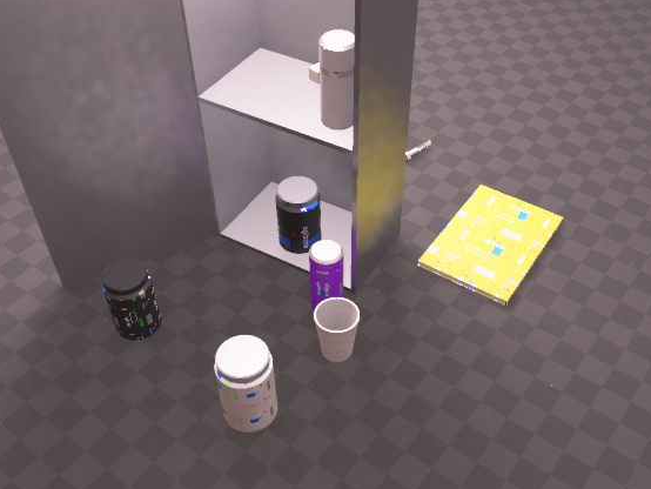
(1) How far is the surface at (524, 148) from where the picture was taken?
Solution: Maybe 152 cm.
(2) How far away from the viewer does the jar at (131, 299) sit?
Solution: That's 111 cm.
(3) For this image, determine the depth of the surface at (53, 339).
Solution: Depth: 119 cm.
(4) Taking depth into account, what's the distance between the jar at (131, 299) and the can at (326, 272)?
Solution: Around 29 cm, point to point.
